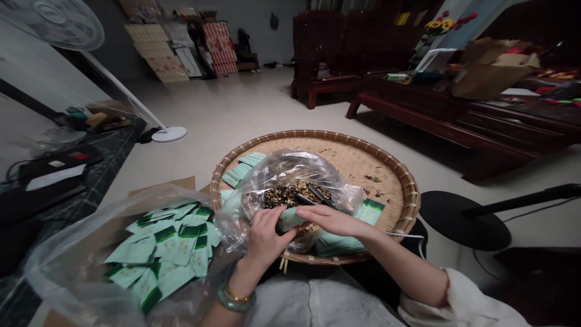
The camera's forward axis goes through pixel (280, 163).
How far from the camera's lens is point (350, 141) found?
26.05 inches

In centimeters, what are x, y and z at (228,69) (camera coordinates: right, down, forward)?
(-144.7, -346.7, 394.0)

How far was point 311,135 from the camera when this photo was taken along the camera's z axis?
73.0 centimetres

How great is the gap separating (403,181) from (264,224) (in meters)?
0.497

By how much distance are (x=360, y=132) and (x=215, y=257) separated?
65.49 inches

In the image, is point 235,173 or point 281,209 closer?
point 281,209

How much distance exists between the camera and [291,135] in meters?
0.750

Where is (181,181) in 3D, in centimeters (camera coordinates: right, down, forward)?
(-47.4, 11.7, 67.8)

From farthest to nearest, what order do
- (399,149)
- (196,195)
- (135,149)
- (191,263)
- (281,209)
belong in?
1. (135,149)
2. (399,149)
3. (196,195)
4. (191,263)
5. (281,209)

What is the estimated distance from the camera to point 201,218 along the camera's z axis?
48.3 centimetres

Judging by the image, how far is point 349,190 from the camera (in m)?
0.362

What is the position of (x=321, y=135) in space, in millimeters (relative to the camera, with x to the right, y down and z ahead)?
(205, -183, 713)

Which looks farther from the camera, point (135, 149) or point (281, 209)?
point (135, 149)

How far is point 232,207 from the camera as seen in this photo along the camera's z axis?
0.379 m

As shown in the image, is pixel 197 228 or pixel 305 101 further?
pixel 305 101

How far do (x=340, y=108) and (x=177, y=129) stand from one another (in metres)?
2.025

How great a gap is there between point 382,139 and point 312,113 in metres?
0.941

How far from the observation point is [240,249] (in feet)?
0.985

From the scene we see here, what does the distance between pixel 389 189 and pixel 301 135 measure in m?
0.486

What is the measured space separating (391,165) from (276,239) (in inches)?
21.27

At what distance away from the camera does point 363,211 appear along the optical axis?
1.386 ft

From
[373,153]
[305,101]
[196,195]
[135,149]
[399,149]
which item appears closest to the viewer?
[196,195]

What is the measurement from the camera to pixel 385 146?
1316 millimetres
